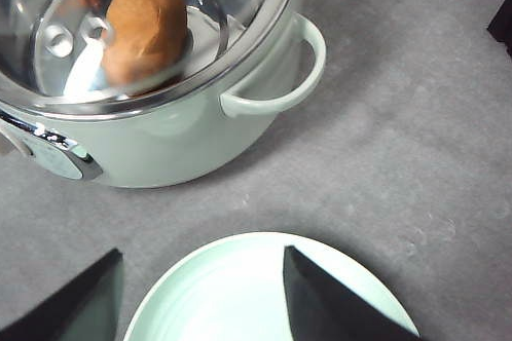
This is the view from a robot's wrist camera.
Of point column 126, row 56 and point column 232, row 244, point column 232, row 244 is lower.
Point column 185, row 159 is 68 mm above the work surface.
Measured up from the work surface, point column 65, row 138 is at 109 mm.
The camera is 355 mm above the work surface.
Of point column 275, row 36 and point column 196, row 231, point column 196, row 231 is lower.
